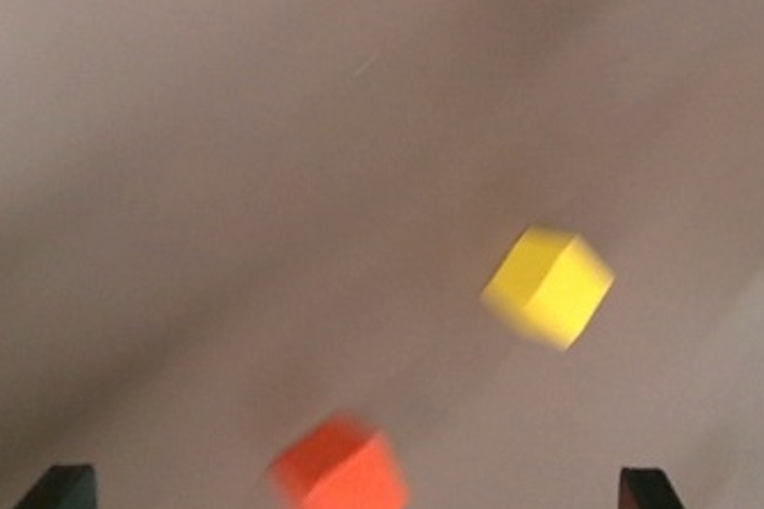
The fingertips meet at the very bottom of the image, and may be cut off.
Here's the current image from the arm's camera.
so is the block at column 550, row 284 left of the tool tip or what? no
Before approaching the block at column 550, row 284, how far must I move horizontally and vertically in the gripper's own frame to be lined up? right by 9.6 cm, down by 6.0 cm
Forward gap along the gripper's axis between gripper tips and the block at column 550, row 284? about 40.8 cm
